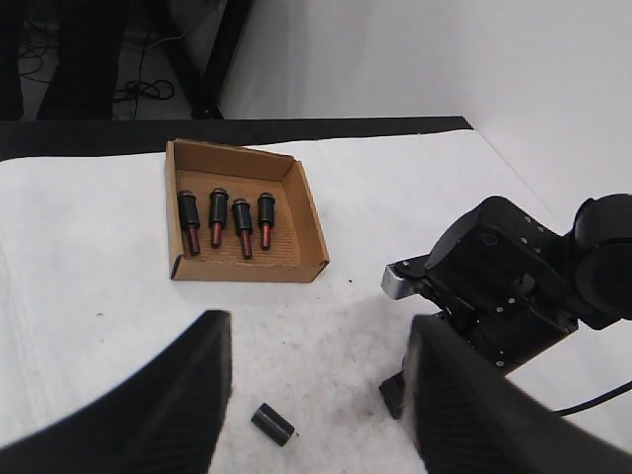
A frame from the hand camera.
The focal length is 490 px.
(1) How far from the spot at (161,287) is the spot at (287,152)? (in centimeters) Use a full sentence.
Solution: The vector from the spot at (287,152) to the spot at (161,287) has a length of 27.2 centimeters.
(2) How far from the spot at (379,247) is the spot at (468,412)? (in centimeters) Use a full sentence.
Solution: The vector from the spot at (468,412) to the spot at (379,247) has a length of 52.7 centimeters.
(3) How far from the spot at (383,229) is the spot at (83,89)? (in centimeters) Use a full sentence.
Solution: The vector from the spot at (83,89) to the spot at (383,229) has a length of 100.8 centimeters.
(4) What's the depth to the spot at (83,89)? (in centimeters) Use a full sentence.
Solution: From the viewpoint of this photo, the spot at (83,89) is 127.6 centimeters away.
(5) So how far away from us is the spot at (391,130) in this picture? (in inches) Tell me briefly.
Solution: The depth of the spot at (391,130) is 31.3 inches.
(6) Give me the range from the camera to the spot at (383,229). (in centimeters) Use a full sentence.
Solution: Along the camera's viewing axis, the spot at (383,229) is 62.8 centimeters out.
